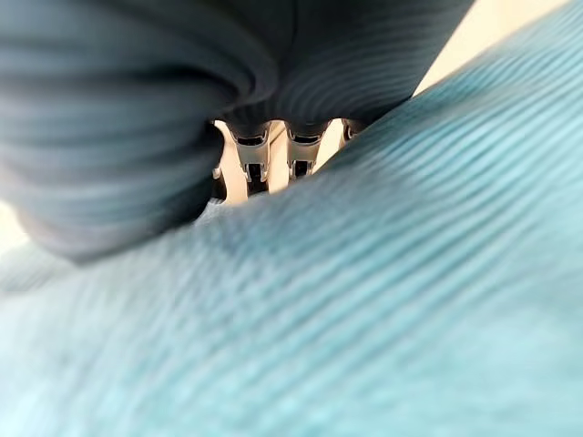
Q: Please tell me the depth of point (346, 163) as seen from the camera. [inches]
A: 2.6 inches
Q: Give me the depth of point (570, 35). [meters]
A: 0.065 meters
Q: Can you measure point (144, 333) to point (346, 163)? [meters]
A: 0.055 meters
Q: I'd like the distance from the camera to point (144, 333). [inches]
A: 1.9 inches
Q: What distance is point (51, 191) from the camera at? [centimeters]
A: 4.2 centimeters
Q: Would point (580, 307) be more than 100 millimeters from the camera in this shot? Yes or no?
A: no
